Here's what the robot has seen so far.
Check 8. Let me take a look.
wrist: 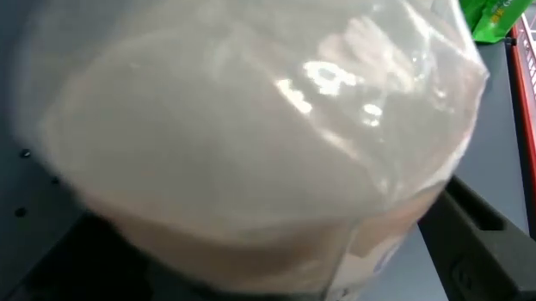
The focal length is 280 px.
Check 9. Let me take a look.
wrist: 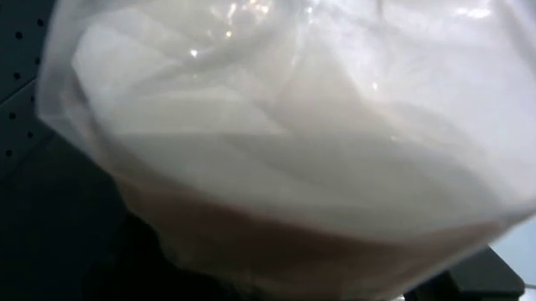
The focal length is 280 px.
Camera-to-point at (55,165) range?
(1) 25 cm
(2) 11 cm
(1)
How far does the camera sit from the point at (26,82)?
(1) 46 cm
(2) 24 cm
(2)
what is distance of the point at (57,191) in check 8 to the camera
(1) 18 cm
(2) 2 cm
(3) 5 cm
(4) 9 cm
(1)
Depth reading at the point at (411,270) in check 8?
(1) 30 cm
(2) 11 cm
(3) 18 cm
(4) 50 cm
(3)
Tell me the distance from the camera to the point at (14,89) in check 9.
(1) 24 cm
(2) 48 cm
(1)
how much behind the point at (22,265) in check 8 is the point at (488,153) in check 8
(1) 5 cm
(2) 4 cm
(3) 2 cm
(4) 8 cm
(4)
